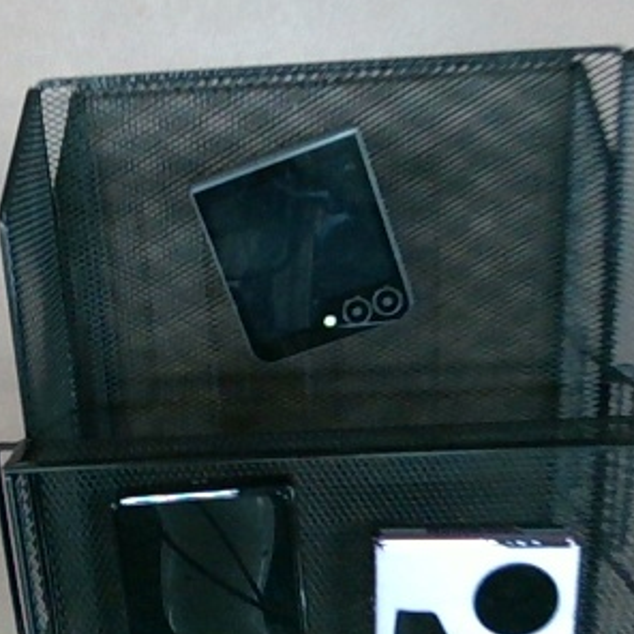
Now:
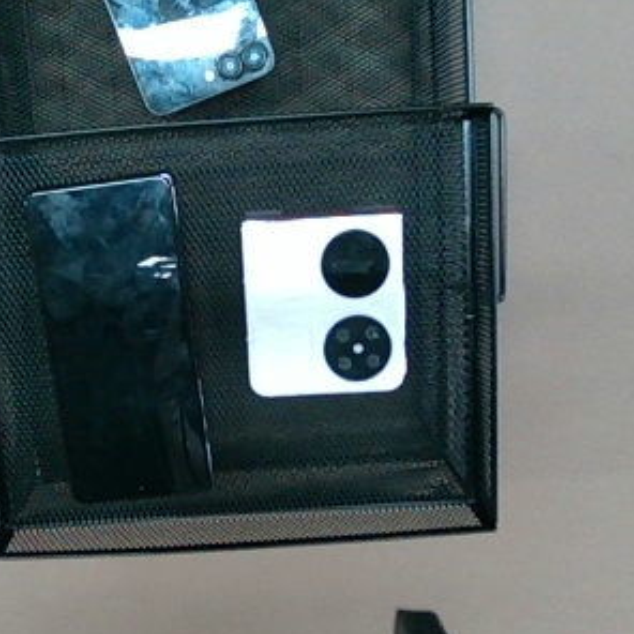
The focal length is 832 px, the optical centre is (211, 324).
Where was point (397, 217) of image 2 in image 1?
[573, 550]
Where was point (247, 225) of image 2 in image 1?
[384, 544]
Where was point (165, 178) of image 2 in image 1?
[286, 491]
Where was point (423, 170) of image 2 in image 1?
[600, 473]
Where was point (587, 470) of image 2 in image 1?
out of view
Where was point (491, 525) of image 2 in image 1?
out of view
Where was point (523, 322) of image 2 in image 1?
out of view
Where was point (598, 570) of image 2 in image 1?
out of view
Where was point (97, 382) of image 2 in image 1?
out of view
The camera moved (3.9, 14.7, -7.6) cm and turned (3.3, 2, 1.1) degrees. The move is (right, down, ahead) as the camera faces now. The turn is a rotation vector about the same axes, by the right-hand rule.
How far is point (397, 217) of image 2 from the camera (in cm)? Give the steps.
Match in image 1: (573, 550)
Lens distortion: small
Without the rotation = (573, 550) rotated by (-3.3, -2, -1.1) degrees = (550, 592)
Shift in y = 592 - 217 = 375 px
Pixels from centre = 592 - 324 = 268 px
Depth = (focal length * move down - pixels from centre * move ahead) / shift = (832 * 14.7 - 268 * (-7.6)) / 375 = (12230.4 - (-2036.8)) / 375 = 14267.2 / 375 = 38.0 cm
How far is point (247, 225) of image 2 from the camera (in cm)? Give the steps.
Match in image 1: (384, 544)
Lens distortion: small
Without the rotation = (384, 544) rotated by (-3.3, -2, -1.1) degrees = (361, 591)
Shift in y = 591 - 225 = 366 px
Pixels from centre = 591 - 324 = 267 px
Depth = (focal length * move down - pixels from centre * move ahead) / shift = (832 * 14.7 - 267 * (-7.6)) / 366 = (12230.4 - (-2029.2)) / 366 = 14259.6 / 366 = 39.0 cm
